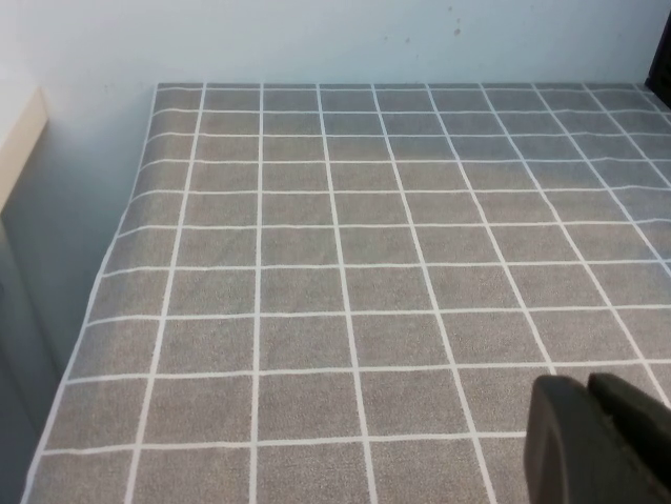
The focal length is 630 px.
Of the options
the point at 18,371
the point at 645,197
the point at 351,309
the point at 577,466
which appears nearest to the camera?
the point at 577,466

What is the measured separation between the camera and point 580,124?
0.539 meters

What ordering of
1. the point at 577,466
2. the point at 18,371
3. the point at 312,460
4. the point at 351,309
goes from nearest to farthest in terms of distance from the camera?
the point at 577,466 < the point at 312,460 < the point at 351,309 < the point at 18,371

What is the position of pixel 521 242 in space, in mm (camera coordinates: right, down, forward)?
(119, -6, 410)

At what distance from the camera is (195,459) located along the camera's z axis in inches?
10.83

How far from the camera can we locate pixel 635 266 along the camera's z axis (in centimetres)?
39.9

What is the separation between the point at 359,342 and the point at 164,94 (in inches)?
12.91

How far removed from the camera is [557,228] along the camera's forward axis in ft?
1.390

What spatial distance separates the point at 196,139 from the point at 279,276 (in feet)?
0.573

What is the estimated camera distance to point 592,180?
47.3cm

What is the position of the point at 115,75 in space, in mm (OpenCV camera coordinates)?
(-193, -155, 562)

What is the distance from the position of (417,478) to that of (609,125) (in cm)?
38.7

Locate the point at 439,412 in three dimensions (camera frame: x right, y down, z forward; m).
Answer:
(0.049, 0.076, 0.301)

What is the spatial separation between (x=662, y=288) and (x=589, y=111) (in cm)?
23.0

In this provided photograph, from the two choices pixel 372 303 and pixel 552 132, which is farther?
pixel 552 132

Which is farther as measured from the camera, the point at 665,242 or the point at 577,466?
the point at 665,242

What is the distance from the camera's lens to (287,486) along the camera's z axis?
0.268m

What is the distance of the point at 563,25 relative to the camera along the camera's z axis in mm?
572

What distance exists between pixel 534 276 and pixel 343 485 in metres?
0.184

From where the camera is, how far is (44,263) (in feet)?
2.247

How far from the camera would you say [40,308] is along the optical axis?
72.3 centimetres

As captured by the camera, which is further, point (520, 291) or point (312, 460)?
point (520, 291)

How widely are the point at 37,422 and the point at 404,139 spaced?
583mm
